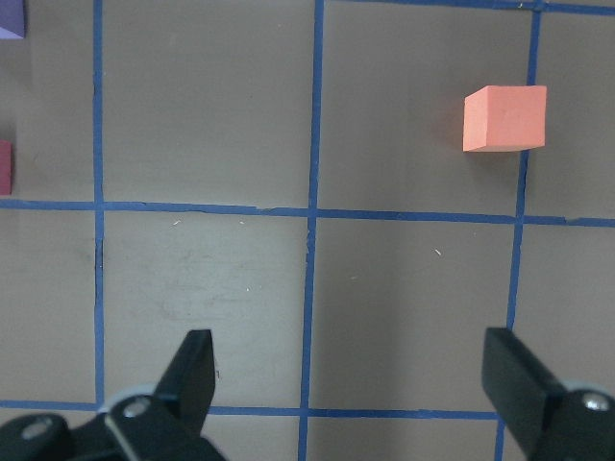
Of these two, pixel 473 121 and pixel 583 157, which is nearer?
pixel 473 121

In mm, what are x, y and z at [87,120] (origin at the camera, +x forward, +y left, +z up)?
(492, 248, 121)

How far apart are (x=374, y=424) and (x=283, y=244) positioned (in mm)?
237

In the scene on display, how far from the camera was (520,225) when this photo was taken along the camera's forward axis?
518mm

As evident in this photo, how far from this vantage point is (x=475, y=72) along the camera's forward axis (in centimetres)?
50.9

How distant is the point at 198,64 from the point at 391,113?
22.3cm

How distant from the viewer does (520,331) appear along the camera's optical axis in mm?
522

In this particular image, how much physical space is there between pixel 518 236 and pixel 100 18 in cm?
53.2

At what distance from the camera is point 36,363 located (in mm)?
505

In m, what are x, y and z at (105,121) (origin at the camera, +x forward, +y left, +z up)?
(0.494, 0.230, 0.120)

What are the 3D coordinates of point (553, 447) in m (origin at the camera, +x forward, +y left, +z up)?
(0.087, -0.048, -0.043)

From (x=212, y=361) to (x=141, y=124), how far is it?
0.420 metres

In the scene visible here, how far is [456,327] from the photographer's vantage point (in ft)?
1.703

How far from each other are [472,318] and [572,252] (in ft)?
0.464

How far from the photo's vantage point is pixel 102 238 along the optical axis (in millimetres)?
500

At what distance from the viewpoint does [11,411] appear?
0.507m

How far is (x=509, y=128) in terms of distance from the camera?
0.454 meters

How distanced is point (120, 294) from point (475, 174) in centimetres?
42.9

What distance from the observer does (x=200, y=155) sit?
1.638 ft

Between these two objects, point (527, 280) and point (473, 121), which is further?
point (527, 280)
